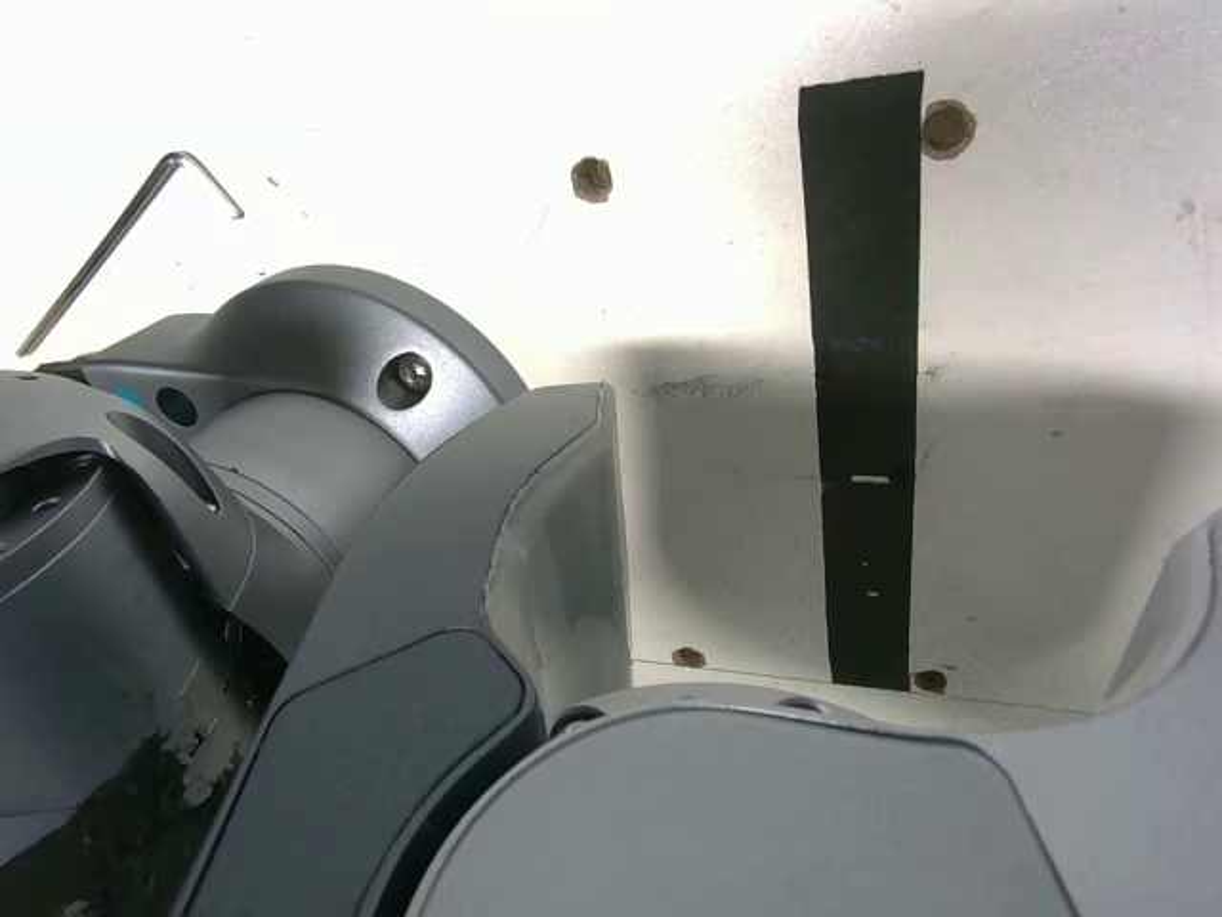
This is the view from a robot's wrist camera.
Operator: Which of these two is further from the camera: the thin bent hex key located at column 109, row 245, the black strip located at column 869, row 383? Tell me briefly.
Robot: It would be the thin bent hex key.
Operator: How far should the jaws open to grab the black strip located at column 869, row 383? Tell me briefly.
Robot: 2.0 centimeters or so.
